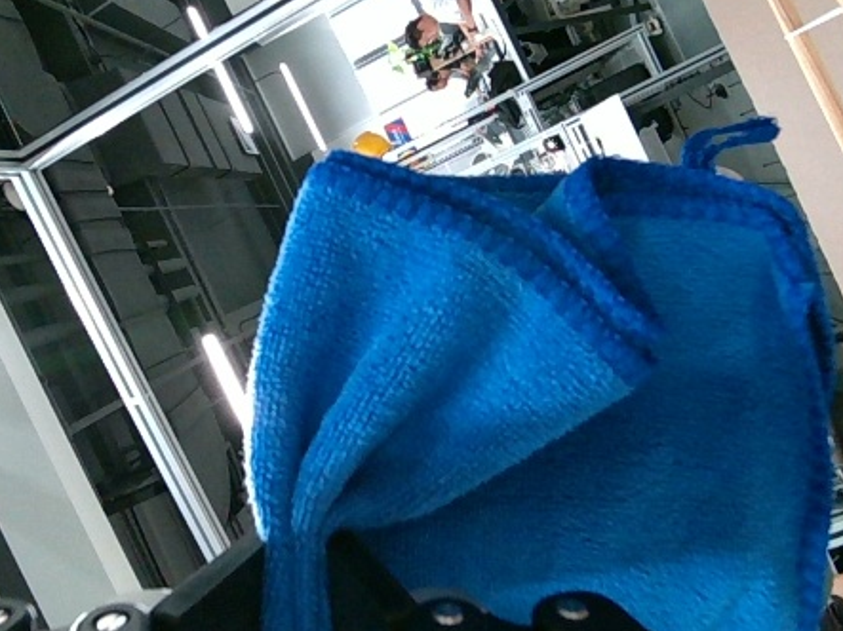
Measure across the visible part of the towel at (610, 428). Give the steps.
Actual size ≈ 10.7 cm
Opposite edges: (250, 428), (830, 428)
Apparent size = 830 − 250 = 580 px
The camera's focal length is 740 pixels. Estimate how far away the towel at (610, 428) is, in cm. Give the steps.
Distance from the camera = focal length × actual size ÷ apparent size = 740 × 10.7 ÷ 580 = 13.7 cm
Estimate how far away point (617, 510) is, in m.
0.14
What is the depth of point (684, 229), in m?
0.14
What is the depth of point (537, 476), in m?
0.14
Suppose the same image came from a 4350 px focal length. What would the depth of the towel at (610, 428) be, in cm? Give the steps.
Distance from the camera = focal length × actual size ÷ apparent size = 4350 × 10.7 ÷ 580 = 80.2 cm
